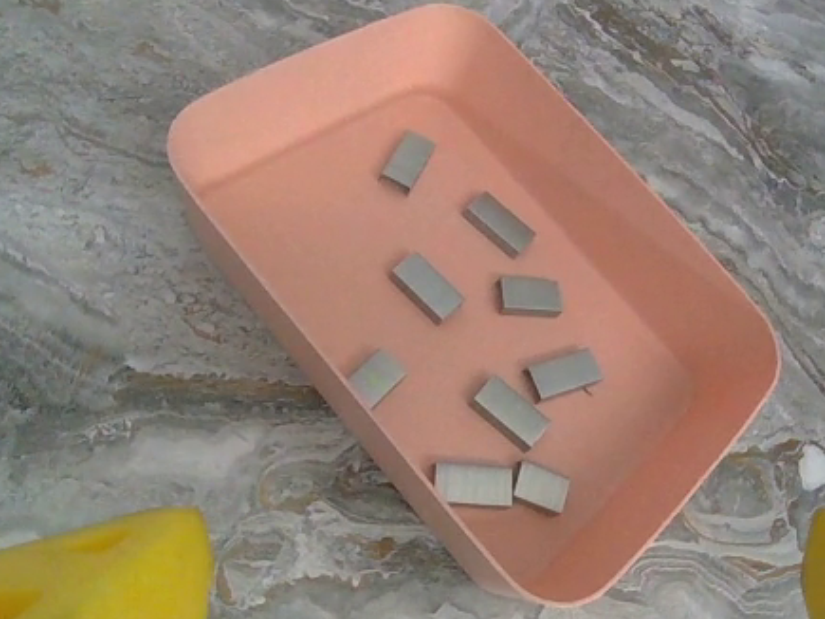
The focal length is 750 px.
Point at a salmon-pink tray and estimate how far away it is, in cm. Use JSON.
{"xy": [298, 194], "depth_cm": 26.3}
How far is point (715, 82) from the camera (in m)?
0.379
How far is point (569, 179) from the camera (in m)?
0.285
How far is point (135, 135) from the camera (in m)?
0.255
